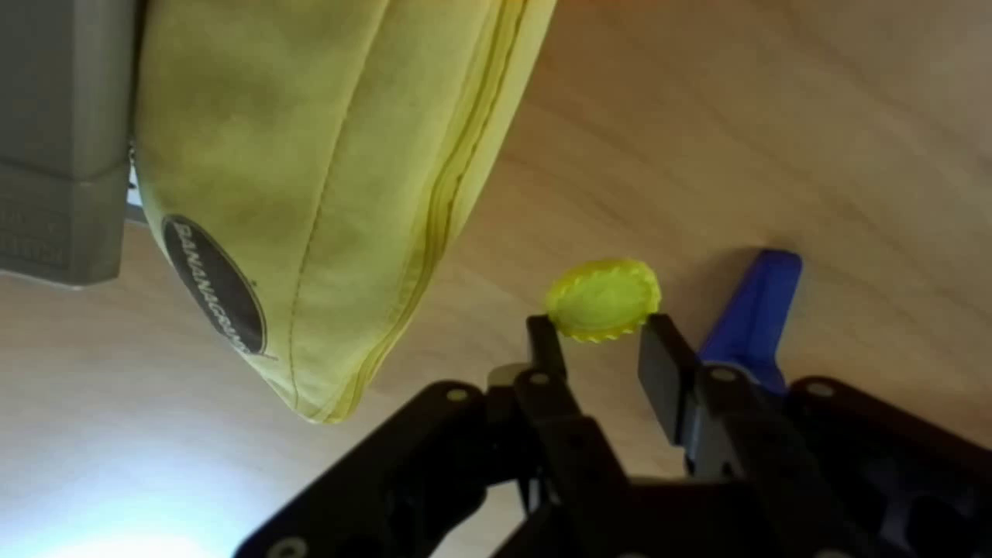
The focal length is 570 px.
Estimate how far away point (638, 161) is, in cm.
19.1
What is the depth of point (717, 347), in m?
0.23
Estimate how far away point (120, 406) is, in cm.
25.1
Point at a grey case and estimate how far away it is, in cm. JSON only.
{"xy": [61, 139], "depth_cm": 12.4}
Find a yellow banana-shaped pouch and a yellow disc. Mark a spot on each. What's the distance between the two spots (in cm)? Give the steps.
Yellow banana-shaped pouch: at (333, 178), depth ≈ 13.9 cm
Yellow disc: at (605, 299), depth ≈ 15.9 cm
Difference in the image plane ≈ 7.6 cm
Depth difference = 15.9 − 13.9 = 2.0 cm
Straight-line distance = √(difference in the image plane² + depth difference²) = √(7.6² + 2.0²) = 7.9 cm
